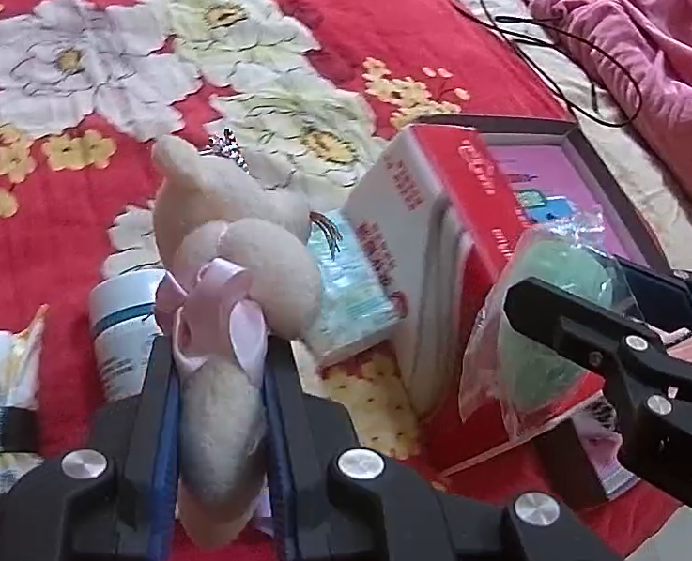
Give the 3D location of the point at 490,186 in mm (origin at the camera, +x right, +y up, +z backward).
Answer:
(84, 51, -320)

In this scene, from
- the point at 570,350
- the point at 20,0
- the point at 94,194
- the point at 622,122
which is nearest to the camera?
the point at 570,350

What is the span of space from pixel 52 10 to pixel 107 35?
0.05m

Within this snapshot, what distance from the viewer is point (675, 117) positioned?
0.63 m

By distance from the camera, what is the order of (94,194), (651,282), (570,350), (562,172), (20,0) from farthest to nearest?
(562,172) > (20,0) > (94,194) > (651,282) > (570,350)

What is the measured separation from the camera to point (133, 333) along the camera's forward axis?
0.23m

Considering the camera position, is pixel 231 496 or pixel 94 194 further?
pixel 94 194

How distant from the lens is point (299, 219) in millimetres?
157

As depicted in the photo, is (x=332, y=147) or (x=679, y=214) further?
(x=679, y=214)

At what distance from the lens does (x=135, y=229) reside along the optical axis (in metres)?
0.30

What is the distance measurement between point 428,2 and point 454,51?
0.10 m

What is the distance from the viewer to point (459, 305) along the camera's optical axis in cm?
29.0

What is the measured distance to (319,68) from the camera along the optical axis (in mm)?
456

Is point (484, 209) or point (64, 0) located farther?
point (64, 0)

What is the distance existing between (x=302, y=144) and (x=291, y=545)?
1.146ft

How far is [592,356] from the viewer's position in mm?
158

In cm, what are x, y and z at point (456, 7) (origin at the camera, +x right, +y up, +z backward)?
(15.2, 33.4, -66.0)

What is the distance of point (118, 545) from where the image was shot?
0.07m

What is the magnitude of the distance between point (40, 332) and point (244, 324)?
0.550 feet

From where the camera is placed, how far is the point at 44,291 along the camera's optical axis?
0.26 meters

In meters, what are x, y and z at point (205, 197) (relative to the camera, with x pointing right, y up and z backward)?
(-0.033, 0.020, -0.133)

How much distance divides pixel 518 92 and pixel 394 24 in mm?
155

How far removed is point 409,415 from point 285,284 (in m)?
0.22
